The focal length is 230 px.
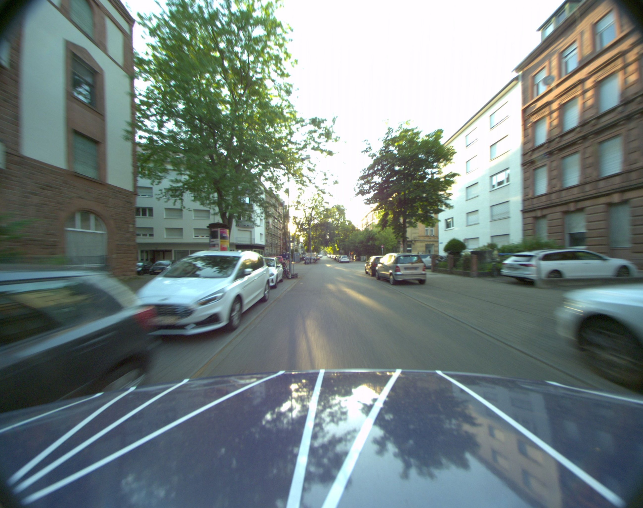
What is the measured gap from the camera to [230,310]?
4.45 metres

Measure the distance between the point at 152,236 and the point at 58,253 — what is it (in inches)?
964

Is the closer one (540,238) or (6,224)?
(6,224)

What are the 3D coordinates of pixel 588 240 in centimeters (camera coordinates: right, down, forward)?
(1547, -77, 1306)

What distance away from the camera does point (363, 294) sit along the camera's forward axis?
30.7 feet

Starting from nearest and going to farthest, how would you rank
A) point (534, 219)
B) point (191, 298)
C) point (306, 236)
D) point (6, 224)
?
point (191, 298), point (6, 224), point (534, 219), point (306, 236)

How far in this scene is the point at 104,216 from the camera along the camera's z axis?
1206 cm

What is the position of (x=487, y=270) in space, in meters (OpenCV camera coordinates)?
(10.55, 1.04, 14.35)

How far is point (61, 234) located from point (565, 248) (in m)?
27.6

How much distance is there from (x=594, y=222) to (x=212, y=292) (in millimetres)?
19545

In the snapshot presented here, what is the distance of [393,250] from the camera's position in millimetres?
50056

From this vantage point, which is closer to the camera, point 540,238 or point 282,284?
point 282,284

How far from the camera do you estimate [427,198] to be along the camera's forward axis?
47.4 ft

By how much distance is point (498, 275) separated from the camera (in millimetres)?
12695

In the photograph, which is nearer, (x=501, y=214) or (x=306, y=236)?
(x=501, y=214)

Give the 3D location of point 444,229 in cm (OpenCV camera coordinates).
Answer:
(1569, -309, 2880)

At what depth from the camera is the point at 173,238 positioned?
3171cm

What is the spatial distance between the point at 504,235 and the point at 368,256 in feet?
91.5

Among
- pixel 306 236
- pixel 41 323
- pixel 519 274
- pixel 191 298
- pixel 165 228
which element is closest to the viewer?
pixel 41 323

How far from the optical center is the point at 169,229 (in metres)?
31.8

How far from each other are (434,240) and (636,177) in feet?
114

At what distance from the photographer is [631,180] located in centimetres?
1121

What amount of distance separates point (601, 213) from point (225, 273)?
63.4ft
